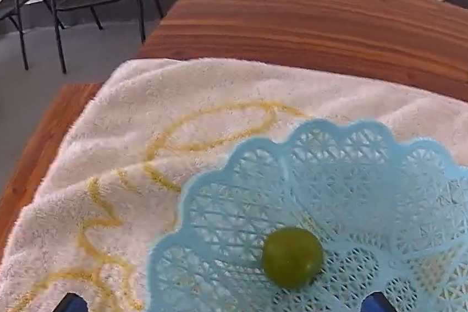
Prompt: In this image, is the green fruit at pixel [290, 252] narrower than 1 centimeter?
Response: No.

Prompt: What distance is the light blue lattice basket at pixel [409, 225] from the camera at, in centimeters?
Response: About 19.5 centimeters.

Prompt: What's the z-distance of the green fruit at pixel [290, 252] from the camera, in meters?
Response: About 0.174 meters.

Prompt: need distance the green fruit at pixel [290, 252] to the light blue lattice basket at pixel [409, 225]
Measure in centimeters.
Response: About 8.9 centimeters.

